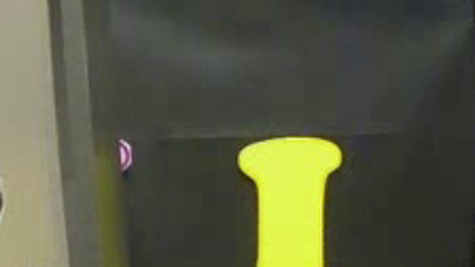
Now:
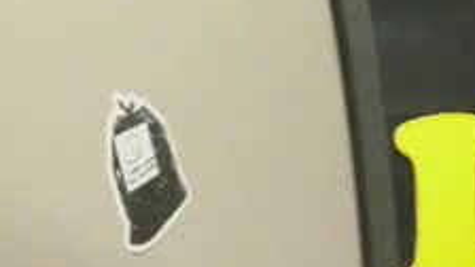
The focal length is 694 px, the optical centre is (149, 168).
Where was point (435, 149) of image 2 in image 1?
[281, 171]
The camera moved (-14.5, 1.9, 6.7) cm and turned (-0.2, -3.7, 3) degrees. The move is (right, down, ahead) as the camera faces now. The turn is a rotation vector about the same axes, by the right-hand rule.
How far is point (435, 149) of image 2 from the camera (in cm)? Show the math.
In image 1: (281, 171)
Lens distortion: too large to triangulate
Depth by eye ~ 91.4 cm
